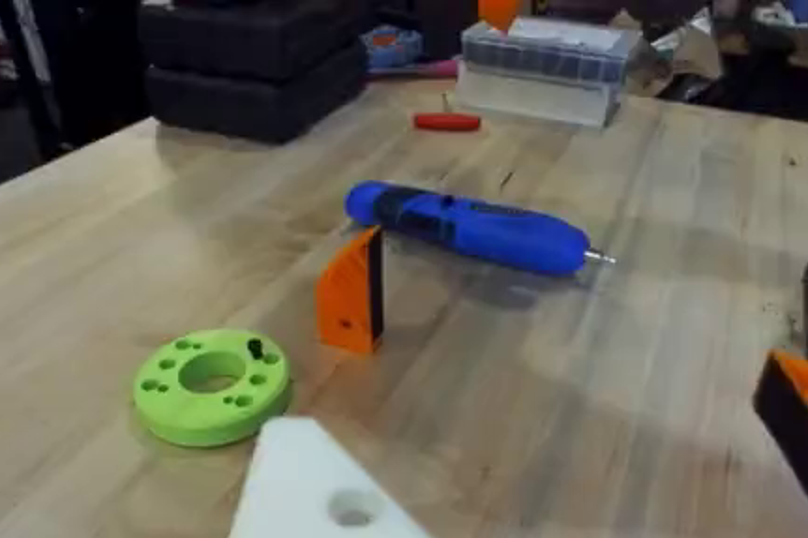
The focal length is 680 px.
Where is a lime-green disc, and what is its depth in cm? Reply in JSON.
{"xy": [212, 381], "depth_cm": 42.2}
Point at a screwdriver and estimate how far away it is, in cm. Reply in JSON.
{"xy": [525, 240], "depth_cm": 51.8}
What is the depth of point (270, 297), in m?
0.50
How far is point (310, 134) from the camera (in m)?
0.76
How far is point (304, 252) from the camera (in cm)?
55.6
